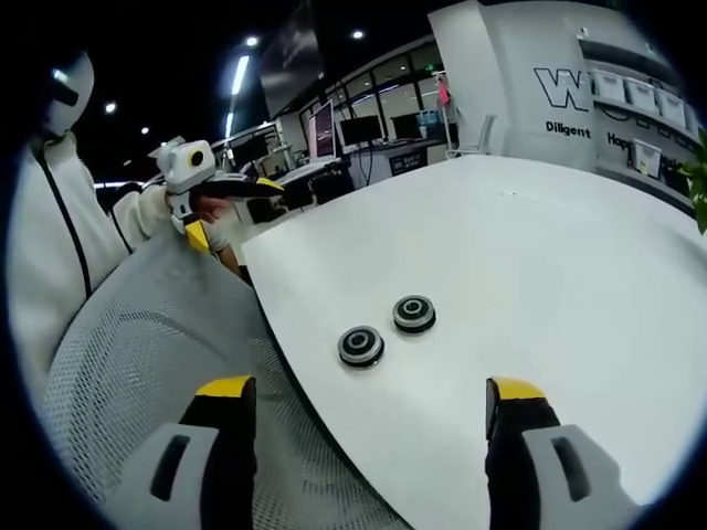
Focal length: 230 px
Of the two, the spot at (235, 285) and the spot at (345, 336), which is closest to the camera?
the spot at (345, 336)

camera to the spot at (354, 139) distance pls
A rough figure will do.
254 centimeters

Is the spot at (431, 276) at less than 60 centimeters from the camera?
yes

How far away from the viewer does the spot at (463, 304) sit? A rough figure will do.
24 centimeters

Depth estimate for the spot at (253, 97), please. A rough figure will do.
330 centimeters

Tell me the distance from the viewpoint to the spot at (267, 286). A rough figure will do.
38 centimeters

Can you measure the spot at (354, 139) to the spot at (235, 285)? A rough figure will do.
274 centimeters

